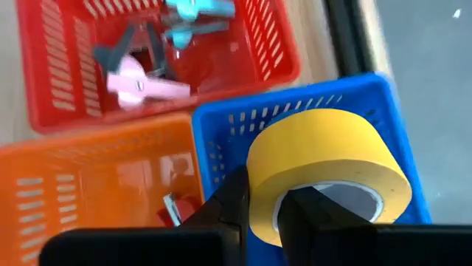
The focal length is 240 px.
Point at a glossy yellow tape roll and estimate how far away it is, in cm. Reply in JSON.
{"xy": [321, 150], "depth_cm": 7.3}
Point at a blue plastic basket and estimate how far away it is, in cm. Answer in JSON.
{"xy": [230, 121], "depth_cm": 14.3}
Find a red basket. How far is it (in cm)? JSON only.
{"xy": [237, 61], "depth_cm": 19.3}
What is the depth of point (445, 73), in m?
0.747
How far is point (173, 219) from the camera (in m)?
0.161
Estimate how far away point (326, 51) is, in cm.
19.8
